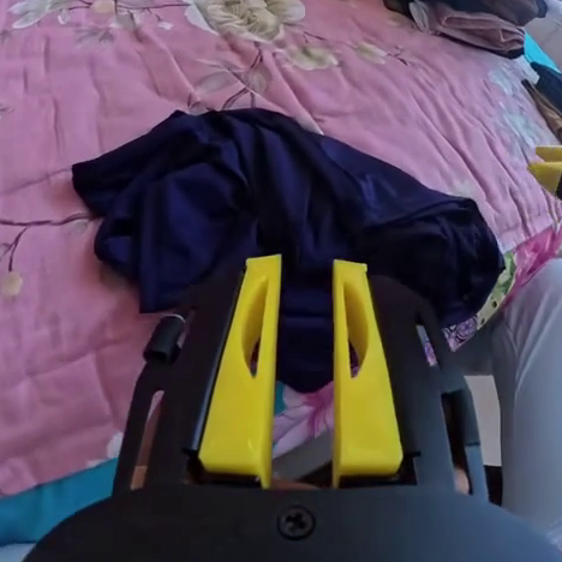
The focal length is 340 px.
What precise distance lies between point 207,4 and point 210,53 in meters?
0.135

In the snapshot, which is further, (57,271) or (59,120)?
(59,120)

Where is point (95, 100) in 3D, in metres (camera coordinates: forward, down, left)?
(0.282, -0.176, 0.190)

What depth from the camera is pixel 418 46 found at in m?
0.477

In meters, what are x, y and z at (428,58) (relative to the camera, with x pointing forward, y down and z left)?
(0.463, -0.380, -0.247)

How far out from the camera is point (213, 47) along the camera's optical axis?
35.4cm

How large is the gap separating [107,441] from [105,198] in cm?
18.2

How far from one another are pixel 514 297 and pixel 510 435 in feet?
0.721

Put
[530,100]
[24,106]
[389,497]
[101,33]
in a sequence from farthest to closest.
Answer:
1. [530,100]
2. [101,33]
3. [24,106]
4. [389,497]

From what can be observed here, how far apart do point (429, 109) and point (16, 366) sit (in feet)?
1.761

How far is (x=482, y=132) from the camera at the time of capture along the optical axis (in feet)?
1.392

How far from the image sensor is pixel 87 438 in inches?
8.15

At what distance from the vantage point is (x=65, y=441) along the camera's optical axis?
0.202m

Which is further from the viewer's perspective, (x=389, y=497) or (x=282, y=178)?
(x=282, y=178)

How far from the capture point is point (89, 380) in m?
0.212

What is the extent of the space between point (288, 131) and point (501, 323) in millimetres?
449

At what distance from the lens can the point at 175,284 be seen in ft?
0.756

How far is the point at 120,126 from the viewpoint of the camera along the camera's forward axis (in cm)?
27.8

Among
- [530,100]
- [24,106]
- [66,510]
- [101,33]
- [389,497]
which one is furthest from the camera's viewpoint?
[530,100]

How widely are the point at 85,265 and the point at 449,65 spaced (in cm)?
63.1

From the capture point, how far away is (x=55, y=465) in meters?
0.198

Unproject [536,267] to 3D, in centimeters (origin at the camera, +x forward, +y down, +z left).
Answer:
(44.0, -1.6, -40.3)
